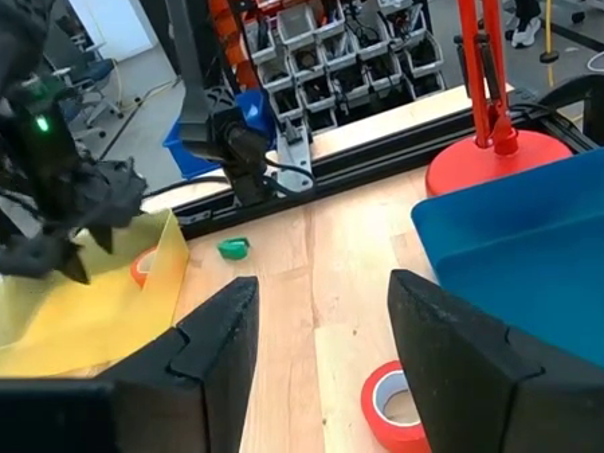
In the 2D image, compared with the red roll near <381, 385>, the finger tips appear higher.
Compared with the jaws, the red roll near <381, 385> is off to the right.
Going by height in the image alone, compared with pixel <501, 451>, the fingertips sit higher.
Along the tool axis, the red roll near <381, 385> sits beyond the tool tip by 0.160 m.
